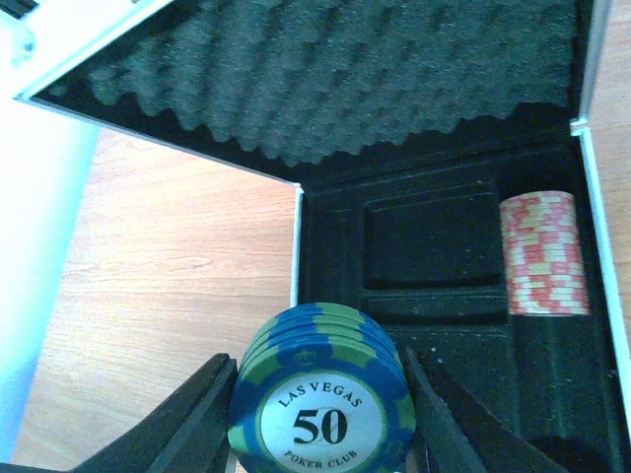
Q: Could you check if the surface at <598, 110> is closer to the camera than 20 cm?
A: nope
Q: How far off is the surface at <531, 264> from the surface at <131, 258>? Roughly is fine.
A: ~45 cm
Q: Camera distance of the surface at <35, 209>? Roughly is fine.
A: ~60 cm
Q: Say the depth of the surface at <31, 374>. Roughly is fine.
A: ~59 cm
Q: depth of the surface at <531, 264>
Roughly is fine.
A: ~21 cm
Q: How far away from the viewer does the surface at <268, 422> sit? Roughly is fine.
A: ~8 cm
